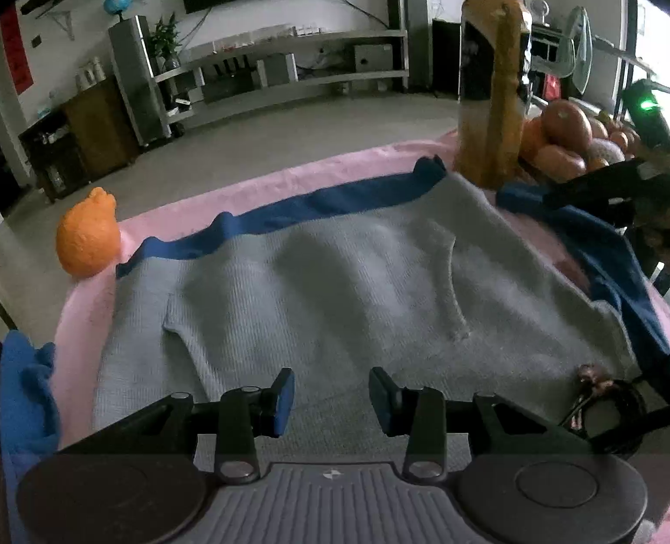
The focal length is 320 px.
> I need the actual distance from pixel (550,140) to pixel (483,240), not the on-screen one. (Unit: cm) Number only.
23.6
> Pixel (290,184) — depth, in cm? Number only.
40.5
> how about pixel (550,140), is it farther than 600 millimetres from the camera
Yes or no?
no
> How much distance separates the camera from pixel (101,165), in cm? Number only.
159.2
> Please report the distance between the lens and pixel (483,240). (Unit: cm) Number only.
28.2
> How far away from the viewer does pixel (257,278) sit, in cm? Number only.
27.6
